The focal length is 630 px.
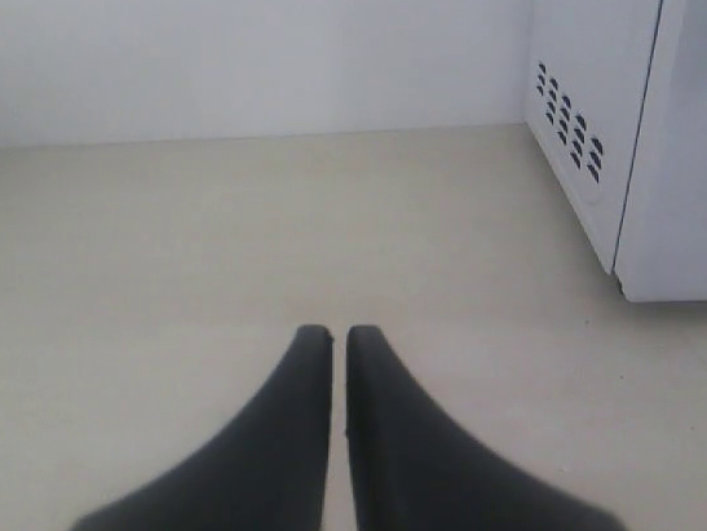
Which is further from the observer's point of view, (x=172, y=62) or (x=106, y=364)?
(x=172, y=62)

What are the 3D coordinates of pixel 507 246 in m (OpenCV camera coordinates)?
(0.115, -0.015, 0.479)

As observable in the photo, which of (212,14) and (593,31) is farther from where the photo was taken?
(212,14)

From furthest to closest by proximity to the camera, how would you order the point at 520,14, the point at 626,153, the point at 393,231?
the point at 520,14 → the point at 393,231 → the point at 626,153

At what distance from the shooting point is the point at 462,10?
0.571 m

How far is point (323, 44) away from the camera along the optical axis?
0.596 m

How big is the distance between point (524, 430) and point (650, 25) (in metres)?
0.219

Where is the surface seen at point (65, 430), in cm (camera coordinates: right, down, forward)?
(-15.8, 9.0, 35.7)

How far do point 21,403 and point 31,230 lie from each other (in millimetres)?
207

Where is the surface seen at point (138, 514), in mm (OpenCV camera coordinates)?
(-19, 22, 57)

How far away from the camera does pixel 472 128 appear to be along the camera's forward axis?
2.144 feet

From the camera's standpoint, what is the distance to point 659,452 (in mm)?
327

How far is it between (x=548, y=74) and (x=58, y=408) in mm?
442

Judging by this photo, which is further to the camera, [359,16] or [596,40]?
[359,16]

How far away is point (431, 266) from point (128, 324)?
213 millimetres

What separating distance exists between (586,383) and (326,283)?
0.592ft

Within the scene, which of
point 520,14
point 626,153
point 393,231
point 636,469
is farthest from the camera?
point 520,14

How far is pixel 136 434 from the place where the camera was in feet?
1.155

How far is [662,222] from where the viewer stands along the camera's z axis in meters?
0.352

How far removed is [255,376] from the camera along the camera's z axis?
15.06 inches

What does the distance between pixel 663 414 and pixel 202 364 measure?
0.851 ft

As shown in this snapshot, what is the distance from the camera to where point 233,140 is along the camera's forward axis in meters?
0.665

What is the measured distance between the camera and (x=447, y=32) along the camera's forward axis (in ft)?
1.916
